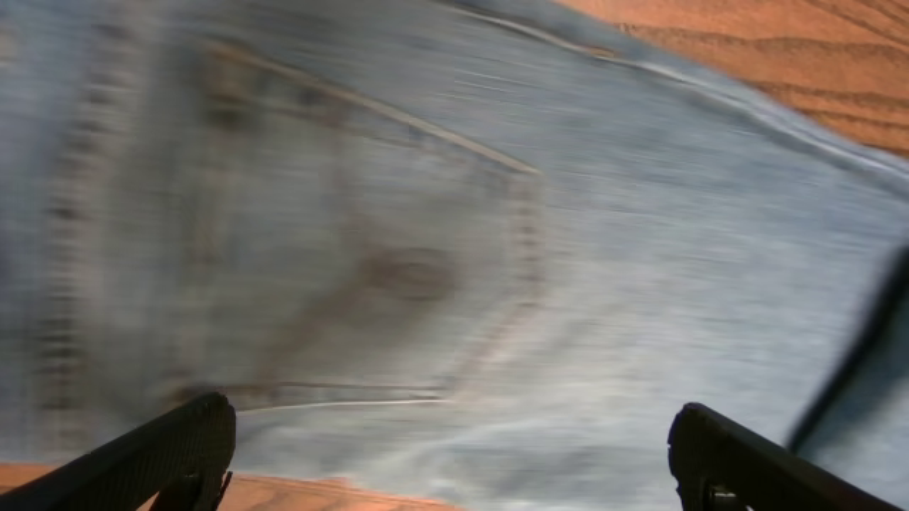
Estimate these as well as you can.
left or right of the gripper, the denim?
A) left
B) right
A
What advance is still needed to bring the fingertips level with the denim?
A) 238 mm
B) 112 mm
B
